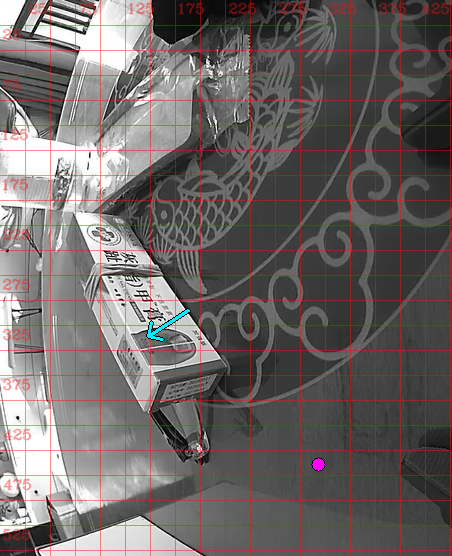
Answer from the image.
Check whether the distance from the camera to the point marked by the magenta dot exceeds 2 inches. Yes.
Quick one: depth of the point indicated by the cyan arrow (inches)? 6.3 inches.
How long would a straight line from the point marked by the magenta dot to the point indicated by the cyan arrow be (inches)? 3.7 inches.
